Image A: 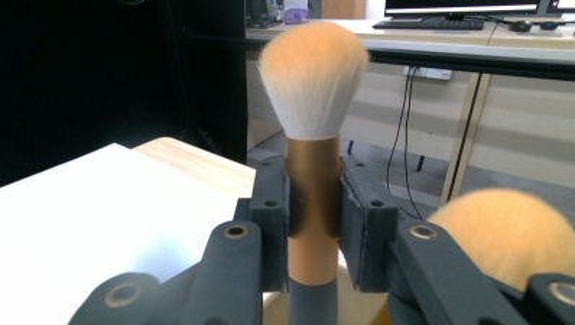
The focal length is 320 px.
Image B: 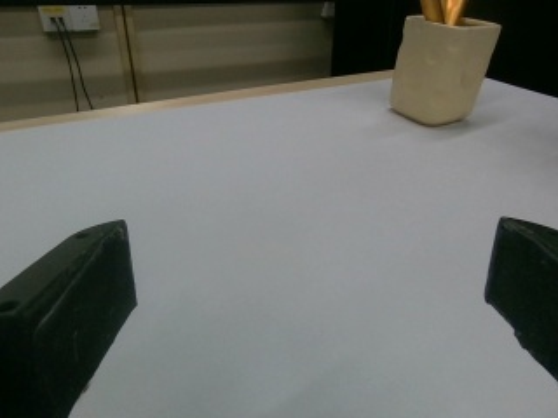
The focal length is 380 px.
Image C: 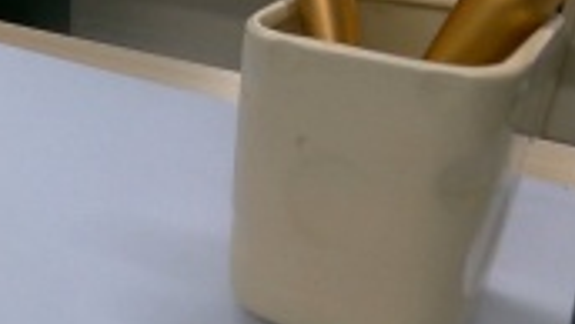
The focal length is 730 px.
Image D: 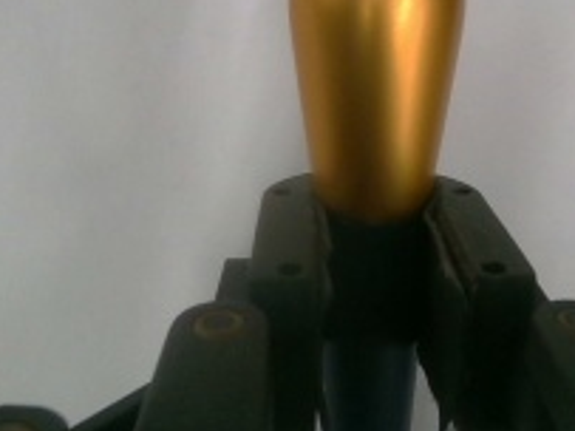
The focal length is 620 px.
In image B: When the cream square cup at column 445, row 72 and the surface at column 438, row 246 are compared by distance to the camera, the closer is the surface at column 438, row 246.
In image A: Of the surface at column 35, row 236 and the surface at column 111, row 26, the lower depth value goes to the surface at column 35, row 236.
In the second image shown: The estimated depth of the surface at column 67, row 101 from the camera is 52.5 inches.
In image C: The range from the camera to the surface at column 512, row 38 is 9.6 inches.
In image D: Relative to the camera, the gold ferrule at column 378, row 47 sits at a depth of 2.9 inches.
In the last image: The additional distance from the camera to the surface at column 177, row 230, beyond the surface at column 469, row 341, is 3.0 inches.
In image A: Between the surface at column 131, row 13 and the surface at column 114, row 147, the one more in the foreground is the surface at column 114, row 147.
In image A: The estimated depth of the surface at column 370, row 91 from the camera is 53.6 inches.
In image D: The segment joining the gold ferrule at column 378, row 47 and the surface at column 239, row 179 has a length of 3.0 inches.
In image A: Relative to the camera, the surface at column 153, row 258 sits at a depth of 12.6 inches.
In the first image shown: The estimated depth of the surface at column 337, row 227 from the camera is 3.8 inches.
